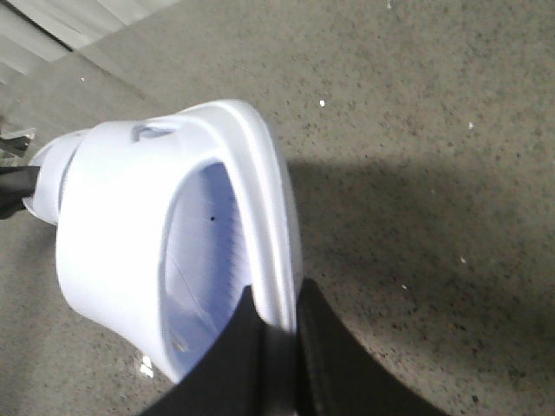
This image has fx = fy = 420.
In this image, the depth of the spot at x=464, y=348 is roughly 22cm.
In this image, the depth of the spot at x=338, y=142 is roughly 33cm.
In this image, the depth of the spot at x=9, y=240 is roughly 68cm.
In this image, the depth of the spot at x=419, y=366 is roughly 23cm.
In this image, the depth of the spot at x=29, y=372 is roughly 48cm.
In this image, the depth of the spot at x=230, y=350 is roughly 8cm.
